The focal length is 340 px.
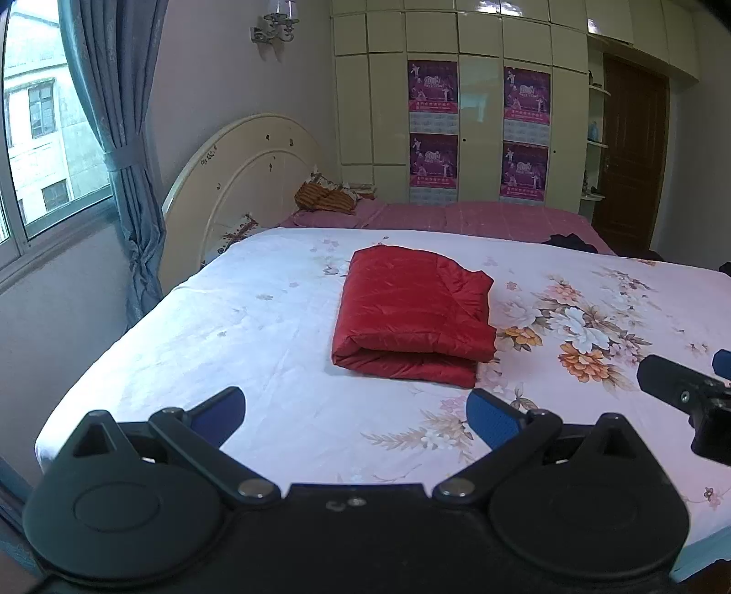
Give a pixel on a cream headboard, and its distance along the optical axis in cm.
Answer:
(237, 183), 135.2 cm

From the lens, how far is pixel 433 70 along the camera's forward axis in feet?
6.769

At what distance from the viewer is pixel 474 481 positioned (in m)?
0.062

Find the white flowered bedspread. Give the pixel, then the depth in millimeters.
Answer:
[228, 329], 563 millimeters

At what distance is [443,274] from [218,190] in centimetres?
106.2

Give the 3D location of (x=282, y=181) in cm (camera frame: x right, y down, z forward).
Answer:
(-41.3, -69.5, 172.0)

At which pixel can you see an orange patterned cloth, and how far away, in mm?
(326, 199), 1981 mm

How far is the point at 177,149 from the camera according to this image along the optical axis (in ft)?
3.413

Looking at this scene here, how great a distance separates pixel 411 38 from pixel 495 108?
0.845 m

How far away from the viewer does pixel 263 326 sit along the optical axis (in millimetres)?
572

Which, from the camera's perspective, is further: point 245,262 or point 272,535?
point 245,262

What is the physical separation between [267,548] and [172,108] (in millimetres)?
1379

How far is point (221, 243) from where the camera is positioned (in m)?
1.311

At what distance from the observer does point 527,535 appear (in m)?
0.044

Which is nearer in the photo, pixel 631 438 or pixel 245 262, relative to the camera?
pixel 631 438

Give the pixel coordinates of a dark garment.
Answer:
(571, 241)

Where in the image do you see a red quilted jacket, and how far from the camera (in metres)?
[411,311], 0.474 metres

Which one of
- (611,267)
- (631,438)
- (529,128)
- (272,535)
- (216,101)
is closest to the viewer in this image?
(272,535)

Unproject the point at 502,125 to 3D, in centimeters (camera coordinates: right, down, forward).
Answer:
(110.3, -140.9, 216.7)

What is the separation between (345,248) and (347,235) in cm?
9.2

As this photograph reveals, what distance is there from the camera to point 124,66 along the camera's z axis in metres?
0.614

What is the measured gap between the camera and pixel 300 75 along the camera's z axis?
1.771 metres

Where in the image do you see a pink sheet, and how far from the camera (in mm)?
[480,217], 1851 mm
